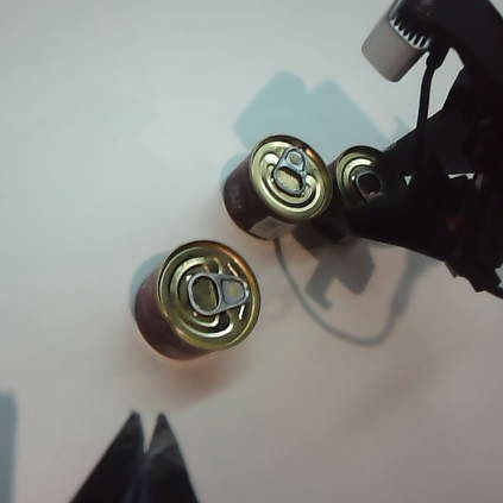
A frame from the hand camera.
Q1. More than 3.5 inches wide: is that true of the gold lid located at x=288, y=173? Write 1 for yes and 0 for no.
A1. 0

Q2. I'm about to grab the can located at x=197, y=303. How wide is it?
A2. 2.5 inches

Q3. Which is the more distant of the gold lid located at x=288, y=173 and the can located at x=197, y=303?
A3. the gold lid

